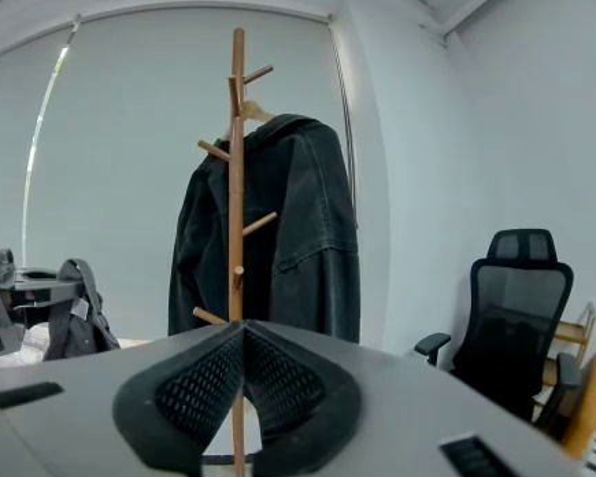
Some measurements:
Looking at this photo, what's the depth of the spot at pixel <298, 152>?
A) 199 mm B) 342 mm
B
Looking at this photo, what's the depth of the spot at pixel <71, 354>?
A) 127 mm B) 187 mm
B
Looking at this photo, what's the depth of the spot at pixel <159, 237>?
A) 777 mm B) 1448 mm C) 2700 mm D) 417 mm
A
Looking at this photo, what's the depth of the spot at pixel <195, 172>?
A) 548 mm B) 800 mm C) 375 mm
A
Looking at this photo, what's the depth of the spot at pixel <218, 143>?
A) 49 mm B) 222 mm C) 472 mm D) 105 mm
C
